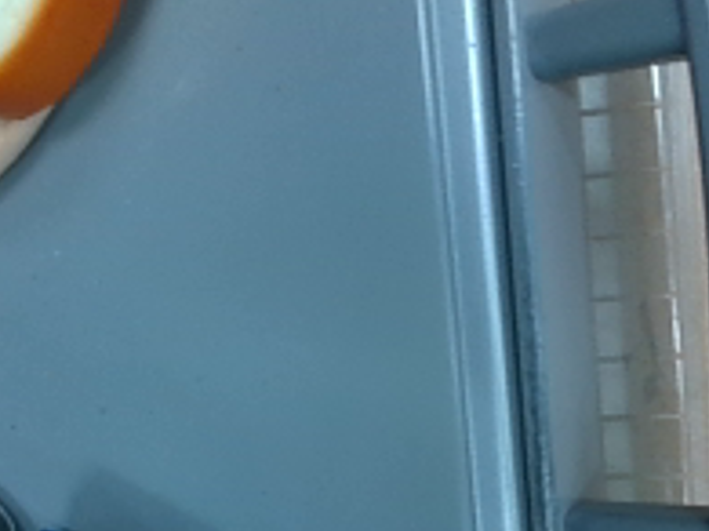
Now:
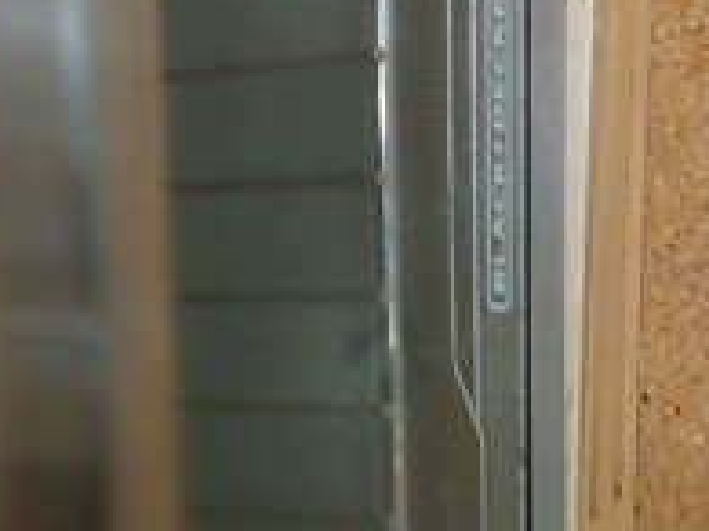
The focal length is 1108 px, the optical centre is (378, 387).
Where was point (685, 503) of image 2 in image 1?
out of view
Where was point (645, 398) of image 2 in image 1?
out of view
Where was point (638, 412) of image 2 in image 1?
out of view
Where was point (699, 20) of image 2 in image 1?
out of view
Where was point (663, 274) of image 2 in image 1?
out of view
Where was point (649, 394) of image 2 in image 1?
out of view
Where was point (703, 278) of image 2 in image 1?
out of view
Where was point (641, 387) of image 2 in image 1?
out of view
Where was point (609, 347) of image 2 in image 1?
out of view
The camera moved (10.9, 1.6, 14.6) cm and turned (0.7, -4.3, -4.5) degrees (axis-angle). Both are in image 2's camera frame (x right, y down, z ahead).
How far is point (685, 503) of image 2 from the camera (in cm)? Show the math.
Match in image 1: out of view, so can't triangulate
Depth by eye ≈ 29.1 cm
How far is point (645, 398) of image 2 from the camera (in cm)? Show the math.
Match in image 1: out of view, so can't triangulate
Depth by eye ≈ 29.2 cm
